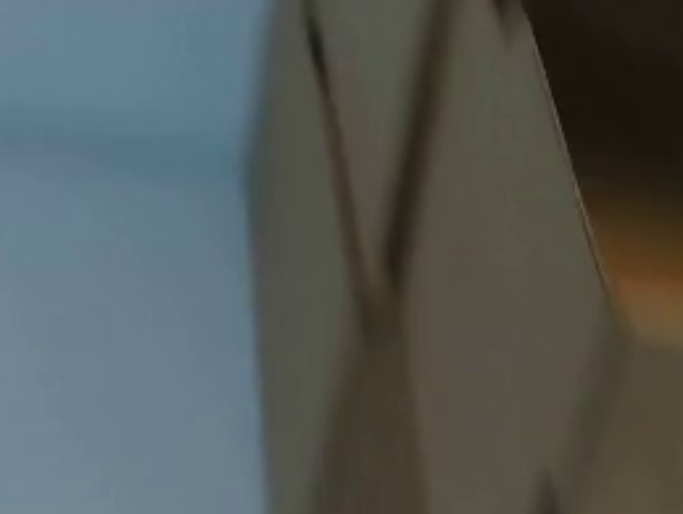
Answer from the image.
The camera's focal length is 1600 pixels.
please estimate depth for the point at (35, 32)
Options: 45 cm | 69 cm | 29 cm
69 cm
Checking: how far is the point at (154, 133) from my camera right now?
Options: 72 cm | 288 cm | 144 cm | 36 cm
72 cm
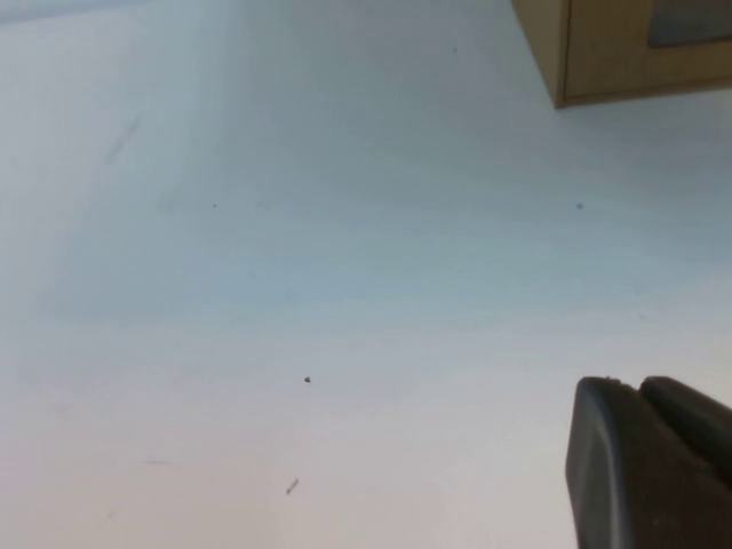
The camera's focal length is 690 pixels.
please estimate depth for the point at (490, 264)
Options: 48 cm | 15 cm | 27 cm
27 cm
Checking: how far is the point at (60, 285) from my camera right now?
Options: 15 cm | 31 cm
31 cm
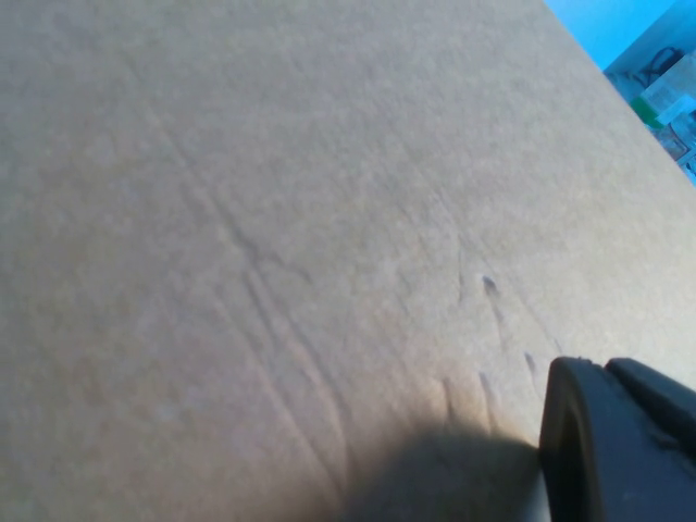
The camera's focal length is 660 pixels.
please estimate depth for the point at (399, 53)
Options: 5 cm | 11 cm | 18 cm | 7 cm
18 cm
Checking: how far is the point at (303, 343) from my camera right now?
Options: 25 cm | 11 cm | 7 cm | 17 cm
11 cm
